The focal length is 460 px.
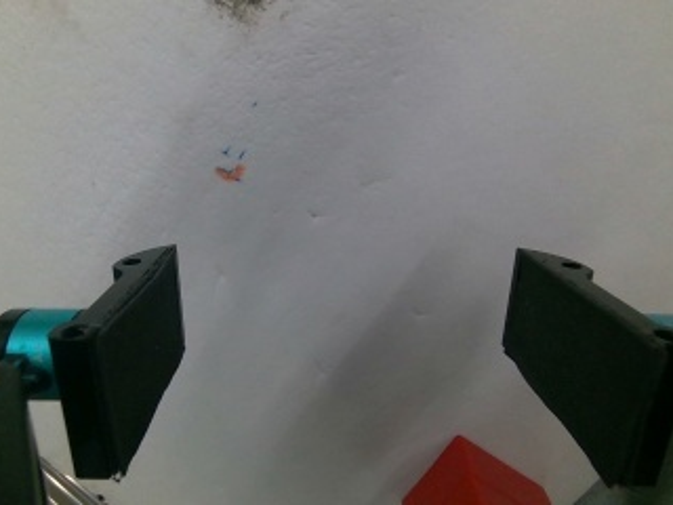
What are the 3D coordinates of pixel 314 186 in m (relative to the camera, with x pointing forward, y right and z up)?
(0.133, -0.007, 0.019)

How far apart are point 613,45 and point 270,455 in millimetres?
153

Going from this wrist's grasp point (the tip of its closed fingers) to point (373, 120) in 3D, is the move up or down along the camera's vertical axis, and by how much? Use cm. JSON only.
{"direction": "up", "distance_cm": 4.4}

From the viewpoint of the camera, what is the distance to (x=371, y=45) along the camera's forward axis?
0.408 feet

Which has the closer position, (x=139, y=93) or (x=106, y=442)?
(x=106, y=442)

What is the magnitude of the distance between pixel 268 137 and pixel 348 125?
0.02 m

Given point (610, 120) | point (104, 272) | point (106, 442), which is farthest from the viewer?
point (104, 272)

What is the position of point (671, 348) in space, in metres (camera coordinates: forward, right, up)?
(0.066, 0.046, -0.013)

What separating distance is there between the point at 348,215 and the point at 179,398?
84mm

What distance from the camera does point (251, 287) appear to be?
140 mm

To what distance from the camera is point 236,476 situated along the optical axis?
15.3 centimetres

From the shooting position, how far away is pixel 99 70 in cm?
13.3

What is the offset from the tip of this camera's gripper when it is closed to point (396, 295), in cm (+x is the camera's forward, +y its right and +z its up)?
(2.2, 1.7, -0.5)

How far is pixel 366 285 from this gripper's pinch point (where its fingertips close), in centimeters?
2.4

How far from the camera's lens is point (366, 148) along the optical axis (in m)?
0.13

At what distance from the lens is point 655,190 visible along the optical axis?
125 mm

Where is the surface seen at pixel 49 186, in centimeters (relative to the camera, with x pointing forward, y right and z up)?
(14.1, -9.4, 2.2)

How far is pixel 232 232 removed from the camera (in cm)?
13.8

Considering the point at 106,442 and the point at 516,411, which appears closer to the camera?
the point at 106,442

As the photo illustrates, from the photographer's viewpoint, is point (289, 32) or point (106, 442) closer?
point (106, 442)

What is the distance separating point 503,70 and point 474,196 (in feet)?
0.11

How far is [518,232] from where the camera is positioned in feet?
0.42

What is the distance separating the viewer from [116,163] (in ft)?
0.45

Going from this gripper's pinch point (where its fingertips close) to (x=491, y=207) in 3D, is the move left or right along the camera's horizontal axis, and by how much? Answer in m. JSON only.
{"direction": "right", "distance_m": 0.042}

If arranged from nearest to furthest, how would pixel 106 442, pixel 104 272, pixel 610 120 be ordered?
pixel 106 442, pixel 610 120, pixel 104 272

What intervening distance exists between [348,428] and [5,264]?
5.08 inches
